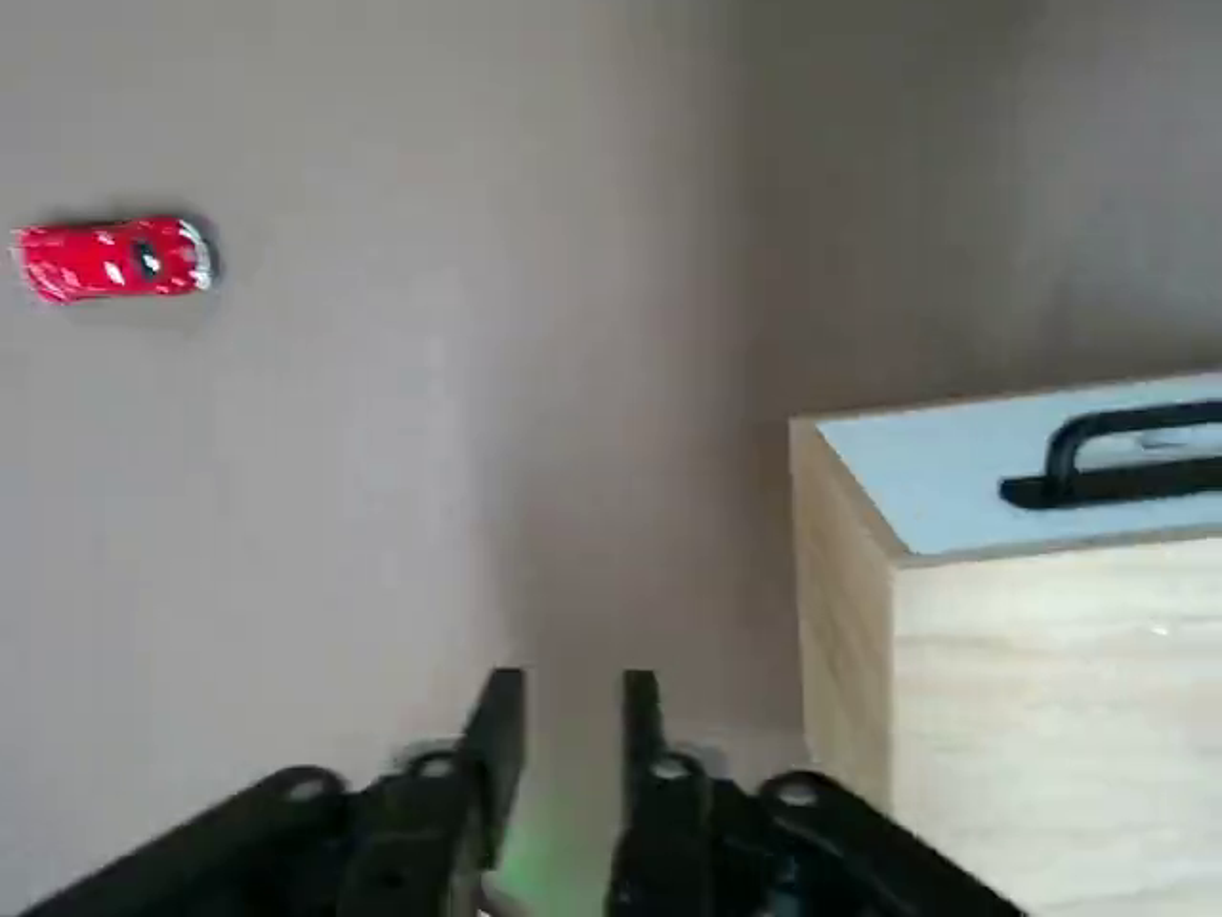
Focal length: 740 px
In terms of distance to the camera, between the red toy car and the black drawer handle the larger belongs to the red toy car.
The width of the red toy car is 0.041 meters.
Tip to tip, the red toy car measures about 0.116 meters.
